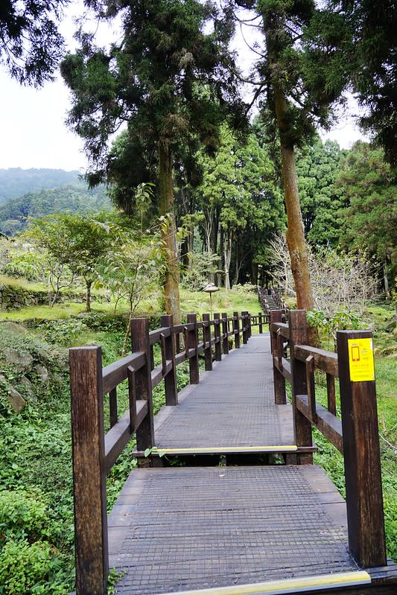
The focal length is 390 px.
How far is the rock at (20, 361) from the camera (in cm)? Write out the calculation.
Edge pixels: (3, 354), (33, 359)
True size: about 38.0 cm
Size in pixels = sqrt((33 - 3)^2 + (359 - 354)^2) = 30 px
Depth = focal length * true size / size in pixels = 390 * 38.0 / 30 = 494.0 cm
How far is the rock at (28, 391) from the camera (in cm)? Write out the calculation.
Edge pixels: (22, 376), (32, 402)
True size: about 34.0 cm
Size in pixels = sqrt((32 - 22)^2 + (402 - 376)^2) = 28 px
Depth = focal length * true size / size in pixels = 390 * 34.0 / 28 = 473.6 cm
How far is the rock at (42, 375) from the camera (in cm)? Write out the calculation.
Edge pixels: (37, 364), (48, 387)
True size: about 33.5 cm
Size in pixels = sqrt((48 - 37)^2 + (387 - 364)^2) = 25 px
Depth = focal length * true size / size in pixels = 390 * 33.5 / 25 = 522.6 cm
